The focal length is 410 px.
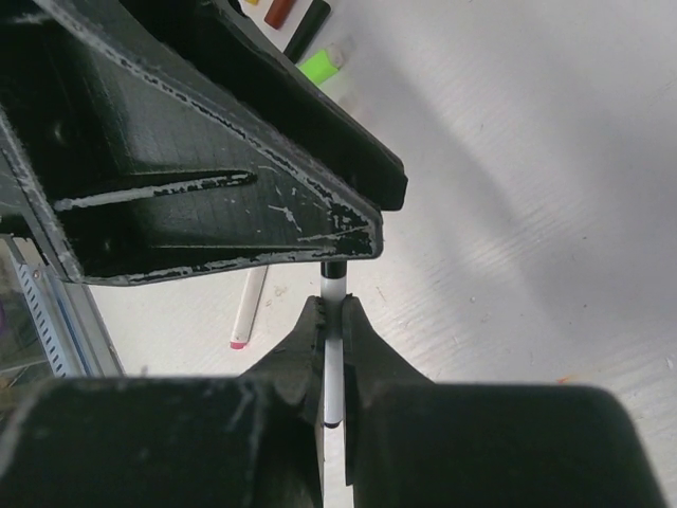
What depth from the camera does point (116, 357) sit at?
0.396 m

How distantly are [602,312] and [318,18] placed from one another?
0.232m

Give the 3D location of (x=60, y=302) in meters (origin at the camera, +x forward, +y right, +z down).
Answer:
(0.443, -0.303, 0.049)

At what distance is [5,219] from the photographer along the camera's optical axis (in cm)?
10.9

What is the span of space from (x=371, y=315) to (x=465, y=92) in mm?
139

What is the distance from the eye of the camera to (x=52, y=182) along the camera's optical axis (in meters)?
0.097

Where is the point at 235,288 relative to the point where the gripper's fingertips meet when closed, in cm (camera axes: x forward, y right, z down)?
(16.3, -7.8, 0.6)

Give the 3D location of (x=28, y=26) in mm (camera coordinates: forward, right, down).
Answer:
(86, -66, -48)

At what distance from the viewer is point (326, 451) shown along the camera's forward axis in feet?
0.913

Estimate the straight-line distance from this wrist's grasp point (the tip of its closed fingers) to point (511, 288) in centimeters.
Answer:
11.3

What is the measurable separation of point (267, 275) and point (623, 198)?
0.712 ft

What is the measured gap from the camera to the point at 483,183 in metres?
0.220

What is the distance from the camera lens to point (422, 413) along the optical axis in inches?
1.30

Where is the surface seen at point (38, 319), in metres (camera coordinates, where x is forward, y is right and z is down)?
(0.467, -0.346, 0.071)

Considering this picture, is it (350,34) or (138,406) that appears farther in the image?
(350,34)

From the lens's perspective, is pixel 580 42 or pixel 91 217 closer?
pixel 91 217

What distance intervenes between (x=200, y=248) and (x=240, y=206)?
0.019 metres

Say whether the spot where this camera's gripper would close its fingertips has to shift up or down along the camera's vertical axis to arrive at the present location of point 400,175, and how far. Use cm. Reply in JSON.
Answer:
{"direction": "up", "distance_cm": 4.3}

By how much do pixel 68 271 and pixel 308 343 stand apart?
0.218 feet

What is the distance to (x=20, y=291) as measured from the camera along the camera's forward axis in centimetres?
49.0

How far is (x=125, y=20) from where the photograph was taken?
0.086m

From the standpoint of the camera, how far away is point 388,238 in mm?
249

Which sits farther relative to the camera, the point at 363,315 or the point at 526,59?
the point at 526,59

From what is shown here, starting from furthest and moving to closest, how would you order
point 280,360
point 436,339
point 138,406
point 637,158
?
point 436,339, point 637,158, point 280,360, point 138,406

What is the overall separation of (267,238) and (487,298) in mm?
155

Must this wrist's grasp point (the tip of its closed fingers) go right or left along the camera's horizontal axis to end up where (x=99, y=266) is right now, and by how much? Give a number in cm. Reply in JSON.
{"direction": "left", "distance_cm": 6.3}

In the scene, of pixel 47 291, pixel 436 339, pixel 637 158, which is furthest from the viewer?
pixel 47 291
